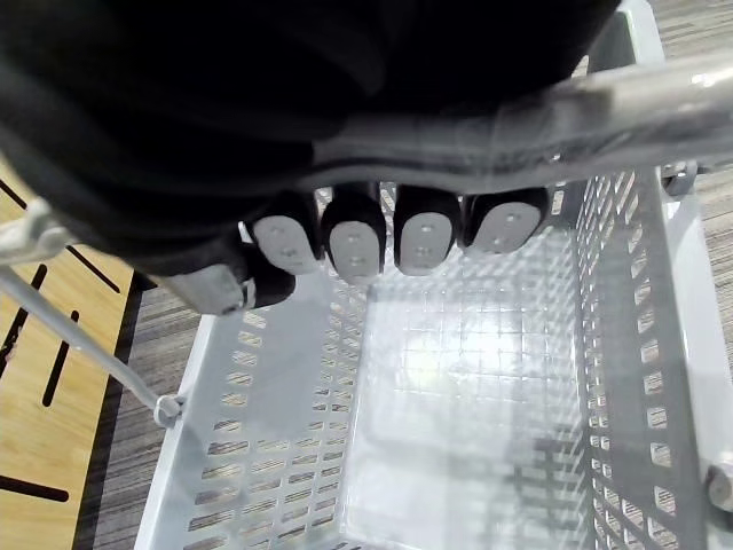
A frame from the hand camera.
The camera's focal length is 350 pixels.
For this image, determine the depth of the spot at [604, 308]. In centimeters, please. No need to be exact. 23 cm.
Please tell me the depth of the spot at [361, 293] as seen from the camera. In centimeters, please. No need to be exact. 38 cm.
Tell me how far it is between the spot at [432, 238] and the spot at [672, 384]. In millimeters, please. 112 mm.
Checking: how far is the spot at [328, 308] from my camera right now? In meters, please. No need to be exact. 0.32 m.
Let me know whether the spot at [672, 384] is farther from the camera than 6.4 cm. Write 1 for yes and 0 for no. 1
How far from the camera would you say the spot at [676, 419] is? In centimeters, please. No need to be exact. 12 cm.
